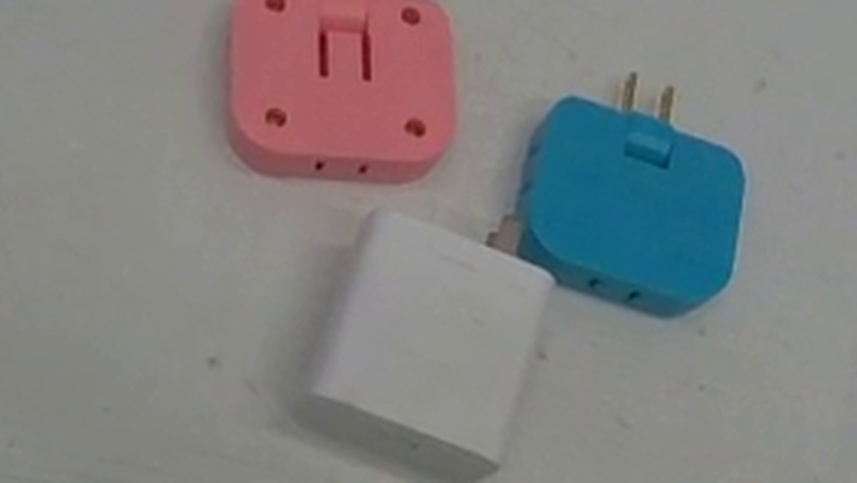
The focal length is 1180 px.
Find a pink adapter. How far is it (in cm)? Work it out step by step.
Pixel: (342, 64)
Edges: (230, 63), (454, 63)
Span in the image = 454 - 230 = 224 px
Actual span ≈ 6.4 cm
Depth = focal length · actual span / span in the image = 1180 · 6.4 / 224 = 33.7 cm
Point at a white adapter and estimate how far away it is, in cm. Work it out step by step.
Pixel: (430, 336)
Edges: (391, 456), (470, 238)
Span in the image = √((470 - 391)² + (456 - 238)²) = 232 px
Actual span ≈ 6.1 cm
Depth = focal length · actual span / span in the image = 1180 · 6.1 / 232 = 31.0 cm
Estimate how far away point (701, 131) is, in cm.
37.3
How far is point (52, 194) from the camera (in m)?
0.320
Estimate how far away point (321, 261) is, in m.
0.332
